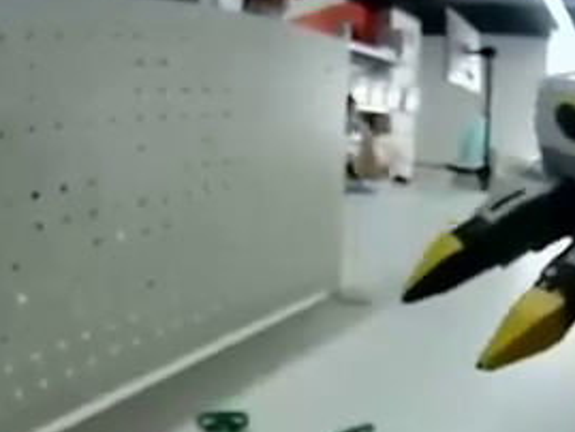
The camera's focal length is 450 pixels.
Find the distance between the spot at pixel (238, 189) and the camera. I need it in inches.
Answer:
19.2 inches
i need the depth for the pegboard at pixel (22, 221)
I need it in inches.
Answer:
12.4 inches
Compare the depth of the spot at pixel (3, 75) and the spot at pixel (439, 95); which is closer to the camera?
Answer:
the spot at pixel (3, 75)
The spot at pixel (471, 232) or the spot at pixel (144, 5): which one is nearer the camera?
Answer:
the spot at pixel (471, 232)
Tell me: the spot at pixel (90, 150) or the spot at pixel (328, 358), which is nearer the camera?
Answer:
the spot at pixel (90, 150)
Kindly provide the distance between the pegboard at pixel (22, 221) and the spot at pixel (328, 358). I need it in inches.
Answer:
12.9 inches
